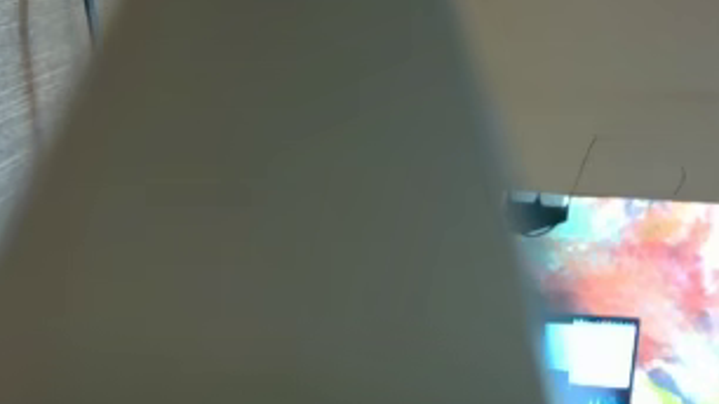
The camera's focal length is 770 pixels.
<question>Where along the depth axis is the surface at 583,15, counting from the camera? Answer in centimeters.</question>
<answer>Roughly 83.9 centimeters from the viewpoint.</answer>
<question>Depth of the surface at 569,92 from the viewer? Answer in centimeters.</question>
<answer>Looks like 88.9 centimeters.</answer>
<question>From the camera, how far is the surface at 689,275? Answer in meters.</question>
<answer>Roughly 2.355 meters.</answer>
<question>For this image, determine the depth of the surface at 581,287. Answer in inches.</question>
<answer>That's 95.6 inches.</answer>
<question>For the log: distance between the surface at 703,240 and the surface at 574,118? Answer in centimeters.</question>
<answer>~162.4 centimeters</answer>
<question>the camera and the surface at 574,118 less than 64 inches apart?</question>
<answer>yes</answer>
